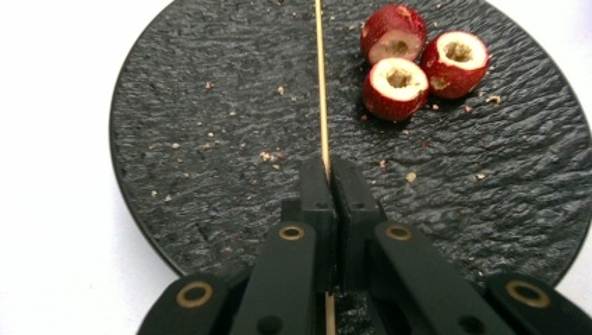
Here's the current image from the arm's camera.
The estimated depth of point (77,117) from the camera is 0.148 m.
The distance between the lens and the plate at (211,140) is 0.129 m.
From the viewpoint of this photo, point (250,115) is 0.140 m away.
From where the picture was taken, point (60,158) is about 0.137 m away.
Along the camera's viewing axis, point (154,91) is 0.132 m out.
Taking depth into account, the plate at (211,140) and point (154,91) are 0.034 m apart.
